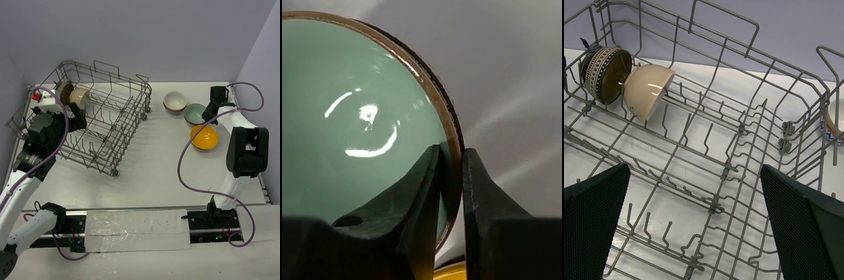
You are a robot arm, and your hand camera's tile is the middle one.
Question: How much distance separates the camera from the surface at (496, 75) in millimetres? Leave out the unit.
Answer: 192

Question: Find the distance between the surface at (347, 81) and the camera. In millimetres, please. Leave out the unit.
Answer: 164

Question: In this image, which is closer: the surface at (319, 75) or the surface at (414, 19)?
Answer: surface at (319, 75)

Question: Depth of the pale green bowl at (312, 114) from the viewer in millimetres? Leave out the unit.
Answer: 174

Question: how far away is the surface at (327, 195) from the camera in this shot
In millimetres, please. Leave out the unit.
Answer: 181

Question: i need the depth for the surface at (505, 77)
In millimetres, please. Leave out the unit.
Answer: 191

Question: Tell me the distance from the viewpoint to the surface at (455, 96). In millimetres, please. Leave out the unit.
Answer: 203

